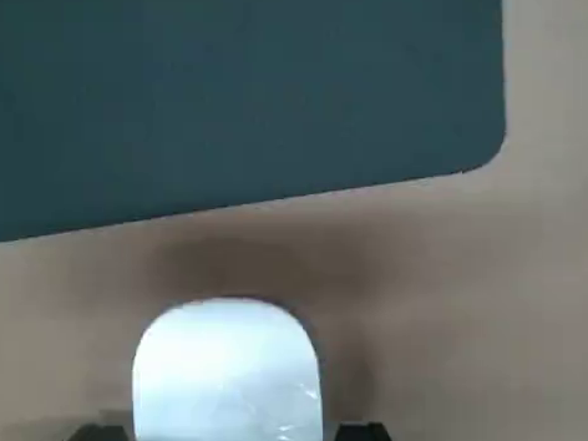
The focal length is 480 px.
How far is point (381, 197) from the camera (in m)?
0.142
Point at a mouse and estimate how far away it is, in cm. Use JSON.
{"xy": [228, 419], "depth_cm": 13.9}
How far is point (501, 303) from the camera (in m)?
0.148
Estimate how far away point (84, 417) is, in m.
0.168
